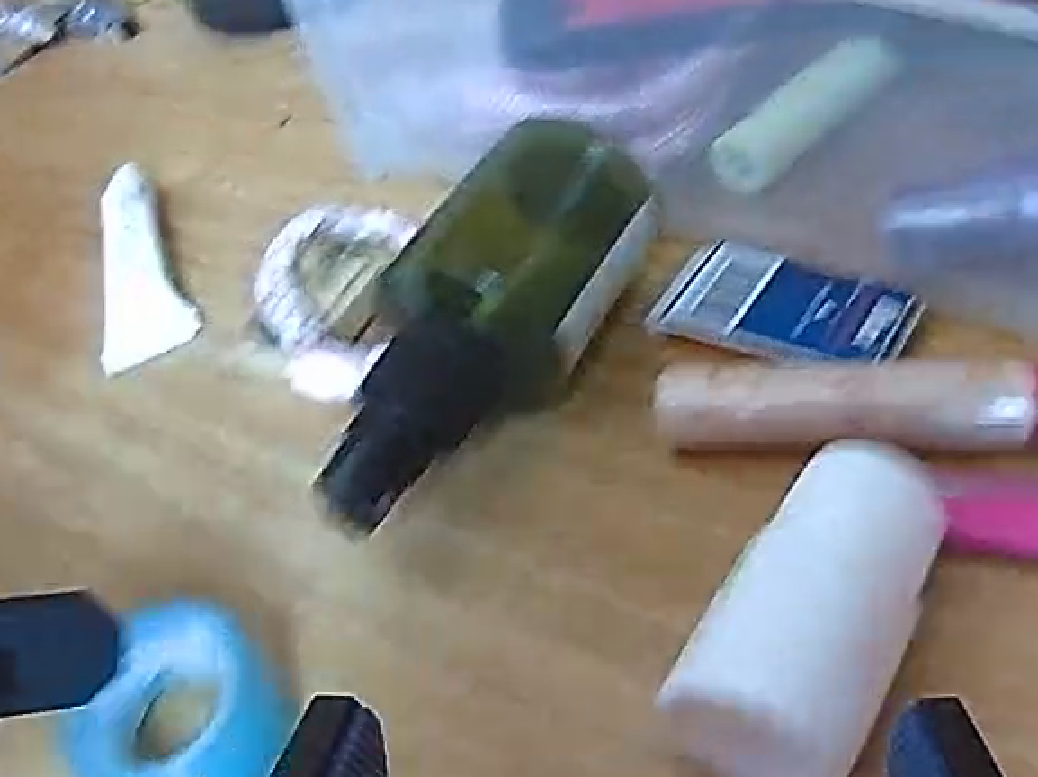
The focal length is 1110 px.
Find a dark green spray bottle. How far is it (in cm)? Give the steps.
Location: (493, 303)
Edge pixels: (384, 273), (566, 386)
Span in pixels = sqrt((566 - 384)^2 + (386 - 273)^2) = 214 px
Physical span ≈ 4.1 cm
Depth = focal length * physical span / span in pixels = 1110 * 4.1 / 214 = 21.3 cm
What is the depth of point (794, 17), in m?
0.19
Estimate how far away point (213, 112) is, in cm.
34.9
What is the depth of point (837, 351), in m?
0.21
